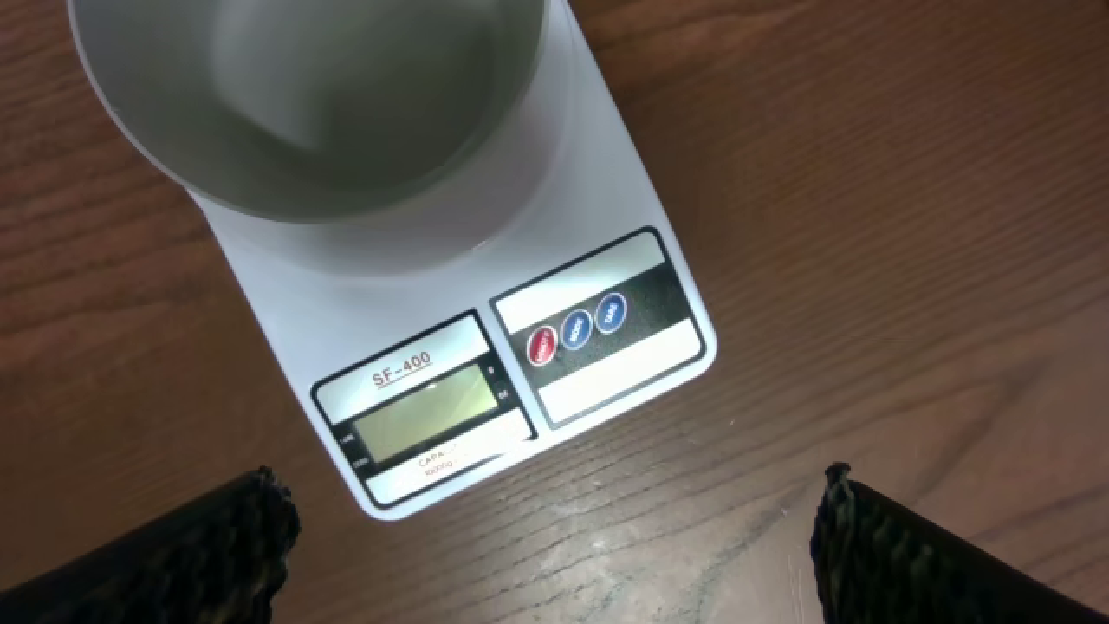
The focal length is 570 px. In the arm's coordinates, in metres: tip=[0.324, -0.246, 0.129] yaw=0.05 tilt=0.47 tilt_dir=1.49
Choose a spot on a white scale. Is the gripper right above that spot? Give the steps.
White scale: pixel (479, 330)
Where the gripper would land: (535, 404)
Gap right in the picture: about -0.022 m
Gap up in the picture: about 0.028 m
Picture right, in the arm's axes = (cos(yaw), sin(yaw)) = (cos(0.05), sin(0.05)) = (0.999, 0.050)
Picture up, in the arm's axes = (-sin(yaw), cos(yaw)) = (-0.050, 0.999)
Move = gap right * picture right + gap up * picture up = -0.022 * (0.999, 0.050) + 0.028 * (-0.050, 0.999) = (-0.023, 0.027) m
New position = tip + move = (0.324, -0.246) + (-0.023, 0.027) = (0.301, -0.219) m
Distance to move = sqrt((-0.023)^2 + 0.027^2) = 0.035 m
Lined up (within 0.02 m)? 0.035 >= 0.02, so no
